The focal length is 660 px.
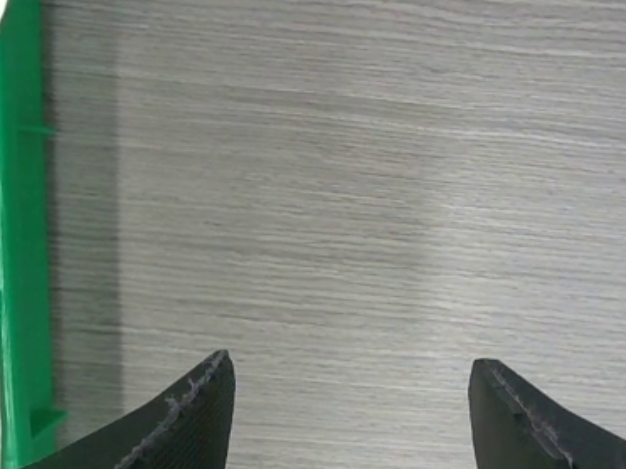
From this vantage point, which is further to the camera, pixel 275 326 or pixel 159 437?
pixel 275 326

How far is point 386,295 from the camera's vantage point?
0.970 ft

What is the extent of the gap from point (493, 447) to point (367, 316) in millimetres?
177

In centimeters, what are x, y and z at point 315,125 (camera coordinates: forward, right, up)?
(29.2, 0.2, 4.7)

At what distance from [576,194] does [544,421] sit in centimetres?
20.8

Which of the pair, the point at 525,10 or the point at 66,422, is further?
the point at 66,422

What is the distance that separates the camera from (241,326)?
0.302m

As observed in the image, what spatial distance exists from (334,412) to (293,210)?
0.311 ft

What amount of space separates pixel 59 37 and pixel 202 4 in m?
0.063

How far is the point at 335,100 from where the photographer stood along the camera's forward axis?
0.952 feet

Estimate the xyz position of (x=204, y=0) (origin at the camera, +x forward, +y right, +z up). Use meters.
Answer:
(0.291, -0.045, 0.098)

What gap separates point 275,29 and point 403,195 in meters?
0.089

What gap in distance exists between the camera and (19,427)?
250 millimetres

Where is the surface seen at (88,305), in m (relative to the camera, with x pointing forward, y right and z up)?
(0.306, -0.101, -0.032)

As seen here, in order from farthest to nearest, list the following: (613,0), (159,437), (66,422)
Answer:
1. (66,422)
2. (613,0)
3. (159,437)

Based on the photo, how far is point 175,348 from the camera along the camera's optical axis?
30.5 centimetres

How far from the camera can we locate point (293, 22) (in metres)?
0.289

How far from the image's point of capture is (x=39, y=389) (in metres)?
0.286

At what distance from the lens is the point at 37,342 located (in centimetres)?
28.1

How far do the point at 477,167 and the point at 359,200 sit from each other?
54 millimetres

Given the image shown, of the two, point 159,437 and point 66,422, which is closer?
point 159,437

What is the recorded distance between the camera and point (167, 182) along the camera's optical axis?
11.75 inches

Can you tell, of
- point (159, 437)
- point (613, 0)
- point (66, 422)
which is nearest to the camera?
point (159, 437)
